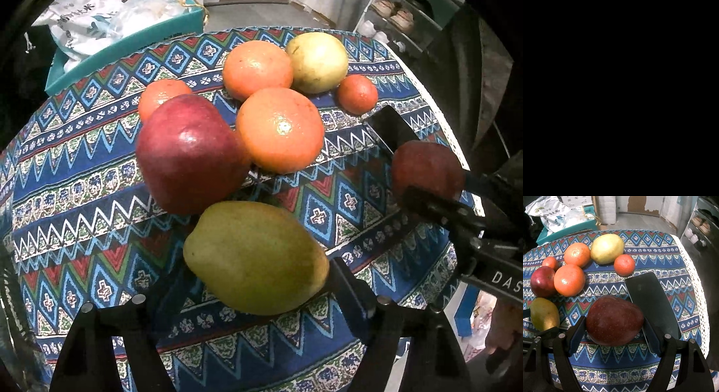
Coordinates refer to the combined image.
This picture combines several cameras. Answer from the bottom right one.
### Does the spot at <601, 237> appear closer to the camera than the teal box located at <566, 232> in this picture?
yes

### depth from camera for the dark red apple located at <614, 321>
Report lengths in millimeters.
around 85mm

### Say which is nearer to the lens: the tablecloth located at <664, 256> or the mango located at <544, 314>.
the mango

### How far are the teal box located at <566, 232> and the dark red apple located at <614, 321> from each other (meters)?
around 0.486m

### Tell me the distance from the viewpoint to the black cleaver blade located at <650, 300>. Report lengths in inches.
around 7.0in

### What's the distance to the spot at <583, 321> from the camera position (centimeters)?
around 9.6cm

